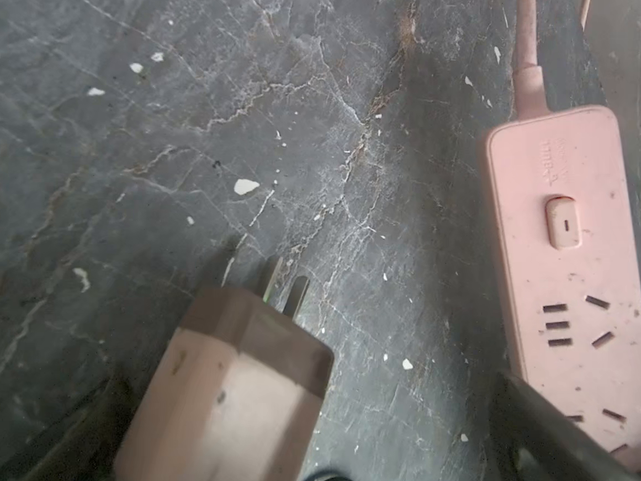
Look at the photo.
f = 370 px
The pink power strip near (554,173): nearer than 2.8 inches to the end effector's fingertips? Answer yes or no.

No.

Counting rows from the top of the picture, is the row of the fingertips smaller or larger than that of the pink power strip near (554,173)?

Larger.

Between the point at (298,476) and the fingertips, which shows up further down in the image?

The point at (298,476).

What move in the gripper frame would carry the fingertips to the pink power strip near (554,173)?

3.4 inches to the right, 1.4 inches up, 2.2 inches forward.

